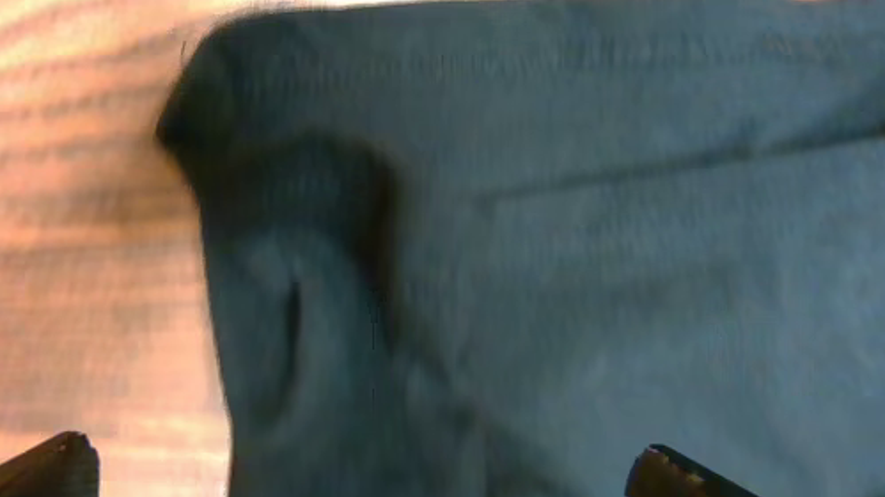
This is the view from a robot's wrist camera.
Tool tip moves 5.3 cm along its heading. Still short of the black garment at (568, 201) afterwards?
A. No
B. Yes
B
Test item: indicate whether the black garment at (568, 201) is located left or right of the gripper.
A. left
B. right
B
